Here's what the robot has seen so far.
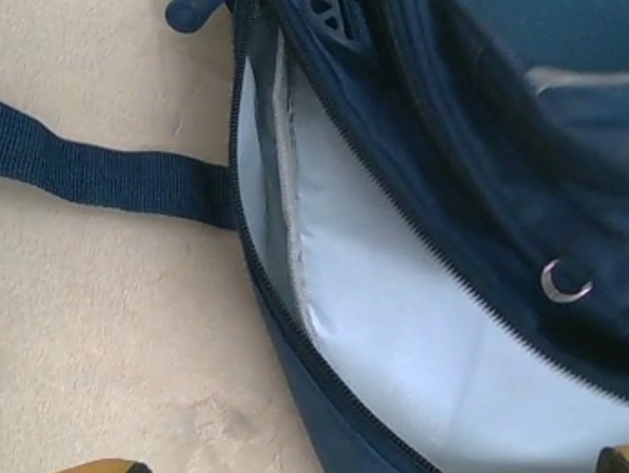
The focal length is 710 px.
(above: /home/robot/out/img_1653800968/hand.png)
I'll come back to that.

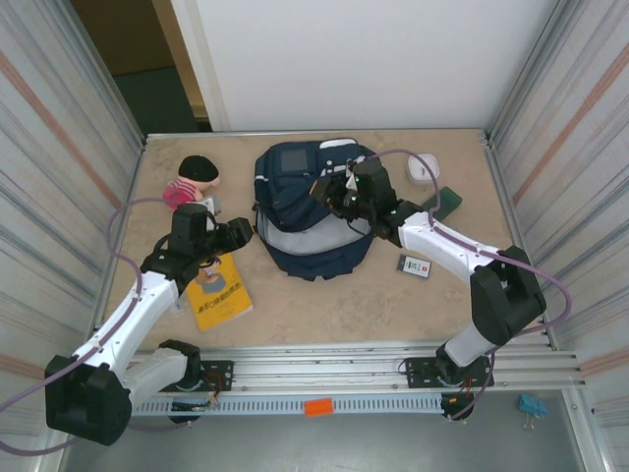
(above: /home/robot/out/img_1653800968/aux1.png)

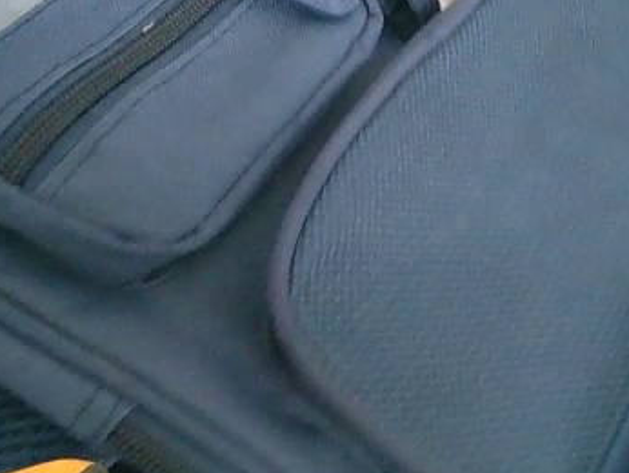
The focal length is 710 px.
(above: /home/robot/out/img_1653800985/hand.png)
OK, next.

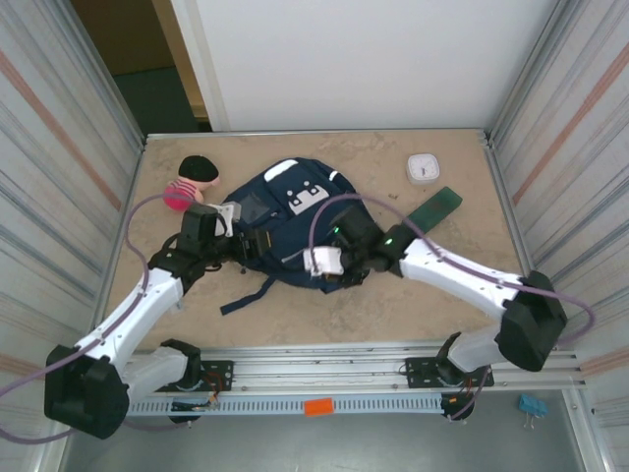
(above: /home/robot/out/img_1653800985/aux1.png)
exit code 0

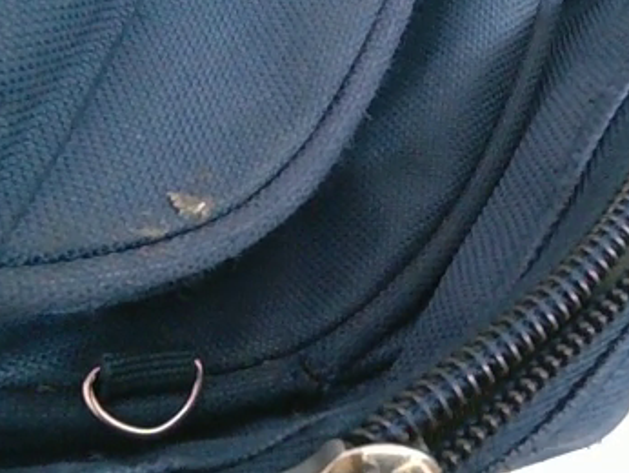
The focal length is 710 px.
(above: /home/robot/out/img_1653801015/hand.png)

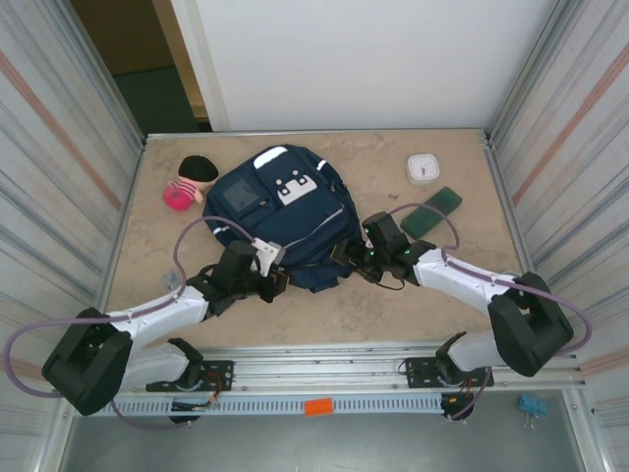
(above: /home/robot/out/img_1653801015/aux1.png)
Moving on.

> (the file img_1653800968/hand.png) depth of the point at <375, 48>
Approximately 237 millimetres.
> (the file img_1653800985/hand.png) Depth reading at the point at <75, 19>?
Approximately 175 millimetres.
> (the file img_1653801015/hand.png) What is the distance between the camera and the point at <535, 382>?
Approximately 68 millimetres.
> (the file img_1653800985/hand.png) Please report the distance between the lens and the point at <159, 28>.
Approximately 184 millimetres.
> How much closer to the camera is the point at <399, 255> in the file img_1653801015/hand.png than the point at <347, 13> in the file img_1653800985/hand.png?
105 millimetres.
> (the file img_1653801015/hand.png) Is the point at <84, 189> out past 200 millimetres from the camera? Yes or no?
No.
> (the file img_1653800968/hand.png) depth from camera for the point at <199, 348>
Approximately 249 millimetres.
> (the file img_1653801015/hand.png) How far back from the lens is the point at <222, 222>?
Approximately 89 millimetres.
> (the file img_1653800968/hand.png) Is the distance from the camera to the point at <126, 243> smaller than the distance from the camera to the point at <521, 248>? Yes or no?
No.
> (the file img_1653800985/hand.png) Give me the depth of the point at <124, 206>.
Approximately 170 millimetres.
